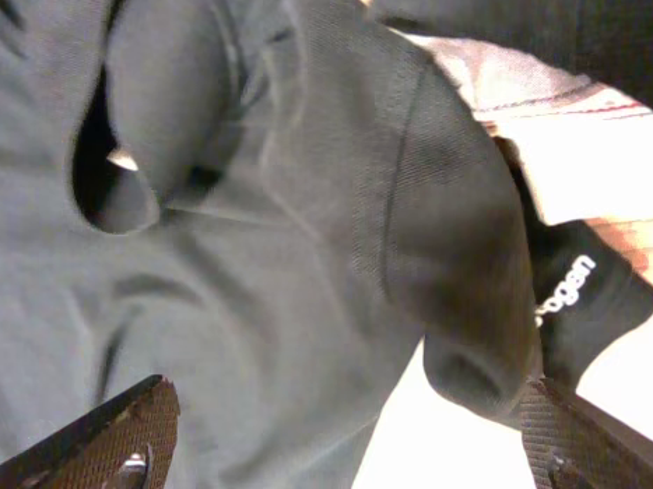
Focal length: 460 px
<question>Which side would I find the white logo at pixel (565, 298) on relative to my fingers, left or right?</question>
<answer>Right</answer>
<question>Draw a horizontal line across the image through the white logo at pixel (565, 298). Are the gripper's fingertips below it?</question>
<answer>Yes</answer>
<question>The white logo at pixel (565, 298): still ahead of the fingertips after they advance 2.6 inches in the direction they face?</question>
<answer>Yes</answer>
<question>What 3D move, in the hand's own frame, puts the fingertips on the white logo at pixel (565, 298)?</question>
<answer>3.5 inches right, 1.2 inches down, 3.4 inches forward</answer>
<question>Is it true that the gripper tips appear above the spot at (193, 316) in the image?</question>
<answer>No</answer>
